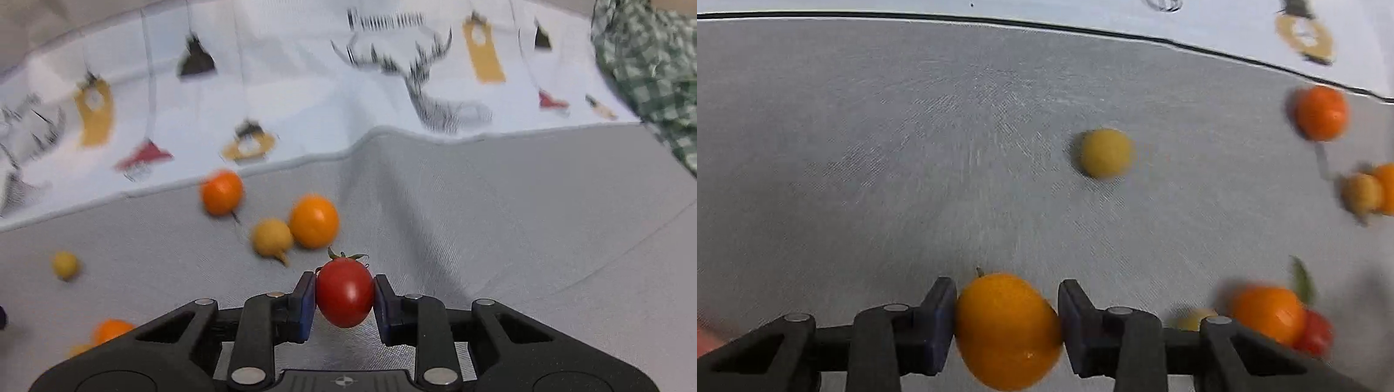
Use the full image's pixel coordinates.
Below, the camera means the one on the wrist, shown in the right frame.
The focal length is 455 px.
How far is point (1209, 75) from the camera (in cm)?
27.7
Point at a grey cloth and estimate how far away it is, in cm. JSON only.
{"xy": [840, 169], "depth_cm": 22.6}
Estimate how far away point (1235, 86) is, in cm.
27.7
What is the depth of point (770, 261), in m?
0.20
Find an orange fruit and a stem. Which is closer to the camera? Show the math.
Orange fruit: pixel (1007, 343), depth: about 12.3 cm
Stem: pixel (1302, 281), depth: about 23.0 cm
Comparison: 12.3 < 23.0
Answer: orange fruit
